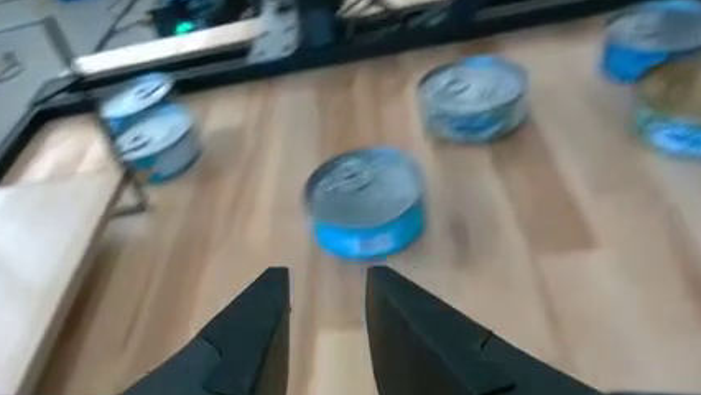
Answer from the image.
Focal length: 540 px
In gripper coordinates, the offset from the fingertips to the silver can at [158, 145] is 5.1 inches left, 2.6 inches down and 15.2 inches forward.
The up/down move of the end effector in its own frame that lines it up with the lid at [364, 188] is 2.6 inches down.
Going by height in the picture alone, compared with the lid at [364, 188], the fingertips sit lower.
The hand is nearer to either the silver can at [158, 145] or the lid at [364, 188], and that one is the lid.
